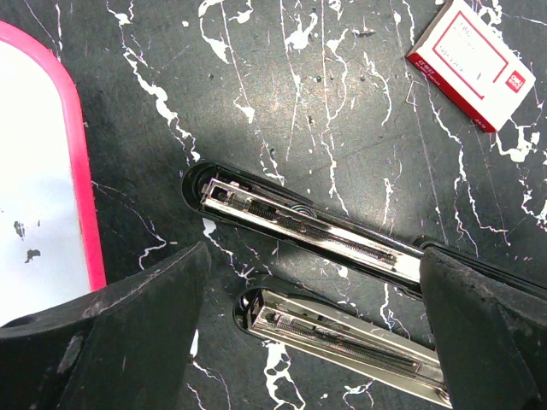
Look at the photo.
<question>Along the tool's pointing axis, how far past the tip is the box seen at <466, 60>?</question>
<answer>roughly 11.0 centimetres</answer>
<question>If you want to line up with the box seen at <466, 60>, is it a left or a right move?</question>
<answer>right</answer>
